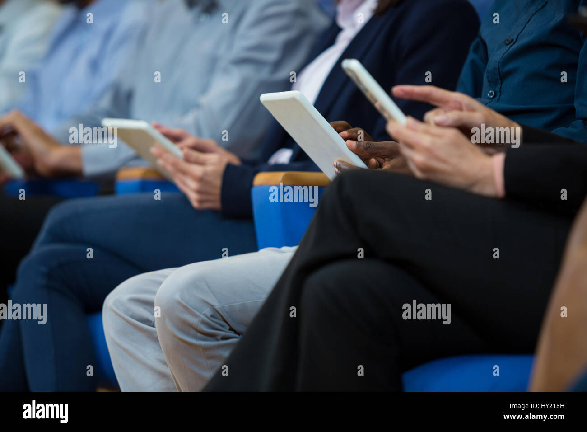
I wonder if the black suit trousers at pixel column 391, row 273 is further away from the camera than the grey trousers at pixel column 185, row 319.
No.
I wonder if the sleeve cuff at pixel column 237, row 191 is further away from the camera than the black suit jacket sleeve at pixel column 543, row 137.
Yes.
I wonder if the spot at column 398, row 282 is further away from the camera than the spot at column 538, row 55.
No.
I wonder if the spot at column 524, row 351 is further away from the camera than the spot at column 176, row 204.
No.
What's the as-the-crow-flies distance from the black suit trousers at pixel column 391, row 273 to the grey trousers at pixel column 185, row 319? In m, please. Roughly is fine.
Roughly 0.5 m.
